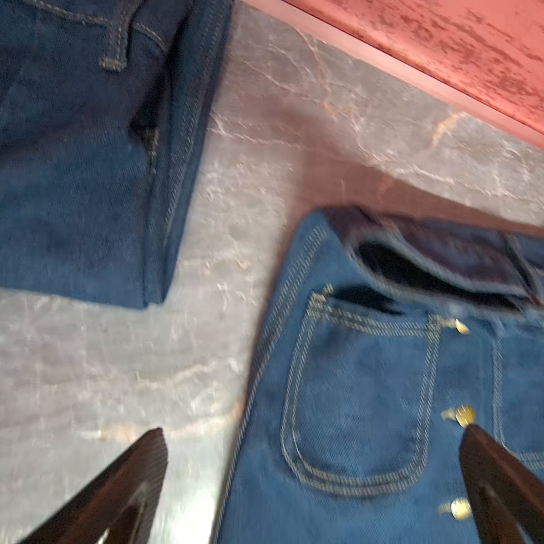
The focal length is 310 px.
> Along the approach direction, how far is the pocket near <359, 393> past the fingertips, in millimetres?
113
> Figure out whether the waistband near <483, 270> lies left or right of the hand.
right
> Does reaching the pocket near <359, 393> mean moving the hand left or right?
right
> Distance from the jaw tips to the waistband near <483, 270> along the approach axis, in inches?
5.2
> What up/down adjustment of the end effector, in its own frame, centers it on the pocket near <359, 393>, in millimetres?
102 down
